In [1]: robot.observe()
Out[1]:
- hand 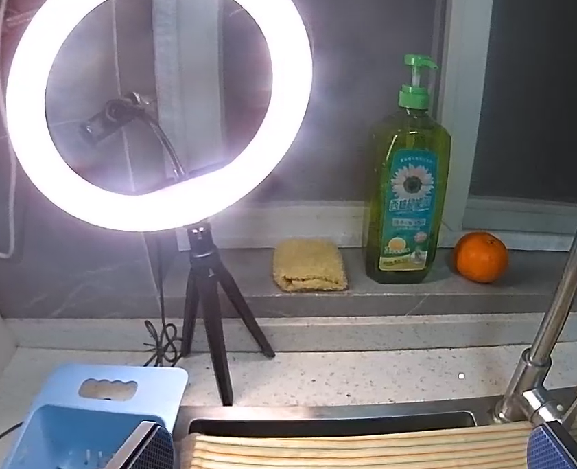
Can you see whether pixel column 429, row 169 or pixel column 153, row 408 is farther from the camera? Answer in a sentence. Pixel column 429, row 169 is the farther one.
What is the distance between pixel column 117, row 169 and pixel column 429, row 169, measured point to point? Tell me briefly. Around 34.7 centimeters.
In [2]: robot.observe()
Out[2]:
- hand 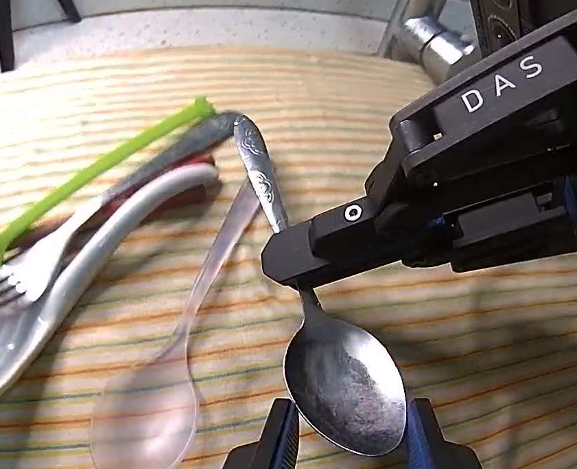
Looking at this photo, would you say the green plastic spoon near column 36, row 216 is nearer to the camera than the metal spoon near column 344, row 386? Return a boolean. false
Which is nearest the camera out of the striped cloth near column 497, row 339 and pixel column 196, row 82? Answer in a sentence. Pretty sure it's the striped cloth near column 497, row 339.
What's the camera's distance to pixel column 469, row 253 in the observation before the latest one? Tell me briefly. Roughly 52.1 centimeters.
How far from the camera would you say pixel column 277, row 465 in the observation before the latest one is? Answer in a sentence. I'd estimate 36.4 centimeters.
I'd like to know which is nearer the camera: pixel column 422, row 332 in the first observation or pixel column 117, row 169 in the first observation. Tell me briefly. Pixel column 117, row 169 in the first observation.
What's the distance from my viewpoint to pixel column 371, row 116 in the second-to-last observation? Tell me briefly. 56.7 centimeters or so.
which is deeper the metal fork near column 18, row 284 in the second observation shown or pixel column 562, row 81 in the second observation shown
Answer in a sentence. That would be the metal fork near column 18, row 284 in the second observation shown.
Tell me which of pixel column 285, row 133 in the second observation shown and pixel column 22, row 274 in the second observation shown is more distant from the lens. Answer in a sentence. Pixel column 285, row 133 in the second observation shown is further away.
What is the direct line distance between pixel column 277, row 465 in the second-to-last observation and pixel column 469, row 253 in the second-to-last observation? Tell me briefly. Straight line: 35.8 centimeters.
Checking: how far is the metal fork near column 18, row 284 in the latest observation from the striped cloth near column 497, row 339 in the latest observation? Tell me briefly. ~20.8 centimeters
